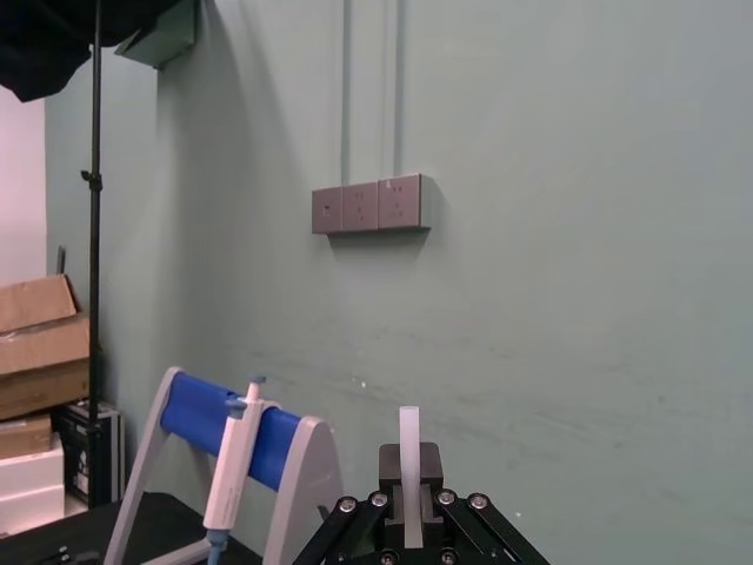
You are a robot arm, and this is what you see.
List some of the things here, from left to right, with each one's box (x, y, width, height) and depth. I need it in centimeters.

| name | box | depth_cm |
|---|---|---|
| cardboard box | [0, 414, 52, 45] | 147.2 |
| black cloth | [0, 493, 261, 72] | 72.2 |
| white box | [0, 434, 64, 66] | 141.6 |
| cardboard box | [0, 275, 88, 145] | 153.7 |
| white box | [0, 484, 65, 50] | 141.4 |
| wall socket | [312, 187, 30, 47] | 88.9 |
| wall socket | [342, 181, 37, 51] | 83.1 |
| wall socket | [378, 174, 51, 56] | 76.9 |

